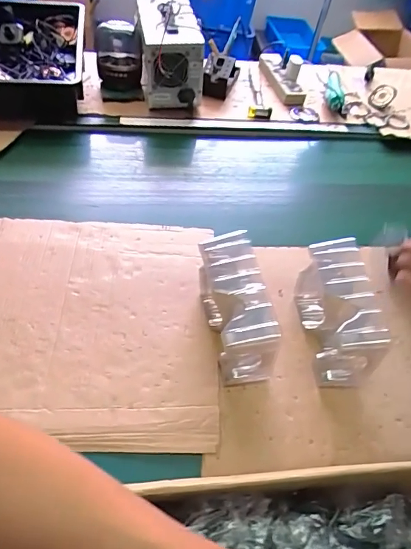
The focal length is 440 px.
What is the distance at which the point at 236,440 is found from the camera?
22.44 inches

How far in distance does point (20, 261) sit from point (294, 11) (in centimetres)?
158.7

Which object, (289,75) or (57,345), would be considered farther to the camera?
(289,75)

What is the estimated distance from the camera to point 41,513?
0.269 metres

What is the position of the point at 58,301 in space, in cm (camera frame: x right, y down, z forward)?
(-22.5, 4.1, 66.5)

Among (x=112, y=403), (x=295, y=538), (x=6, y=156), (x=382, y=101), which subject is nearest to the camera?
(x=295, y=538)

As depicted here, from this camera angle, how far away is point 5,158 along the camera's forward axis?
0.830m

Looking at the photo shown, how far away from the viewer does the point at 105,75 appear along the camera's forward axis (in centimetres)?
91.4

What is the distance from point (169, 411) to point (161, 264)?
0.781 feet

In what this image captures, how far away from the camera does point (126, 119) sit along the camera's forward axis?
0.910 m

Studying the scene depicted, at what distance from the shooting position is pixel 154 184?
2.749 feet

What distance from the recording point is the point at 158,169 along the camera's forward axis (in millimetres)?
889

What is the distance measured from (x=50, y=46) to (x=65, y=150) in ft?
0.845

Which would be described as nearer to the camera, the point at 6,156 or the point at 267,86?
the point at 6,156

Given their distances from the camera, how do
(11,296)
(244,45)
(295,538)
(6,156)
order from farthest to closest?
(244,45)
(6,156)
(11,296)
(295,538)

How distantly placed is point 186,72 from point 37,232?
441 mm

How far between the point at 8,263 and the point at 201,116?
517 mm

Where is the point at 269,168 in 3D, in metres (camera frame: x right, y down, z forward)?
(0.131, -0.217, 0.891)

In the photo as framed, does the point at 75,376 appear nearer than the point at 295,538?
No

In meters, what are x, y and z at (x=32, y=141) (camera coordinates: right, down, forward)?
(-0.339, -0.260, 0.855)

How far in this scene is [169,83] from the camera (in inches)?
35.31

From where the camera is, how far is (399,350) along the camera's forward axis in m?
0.659
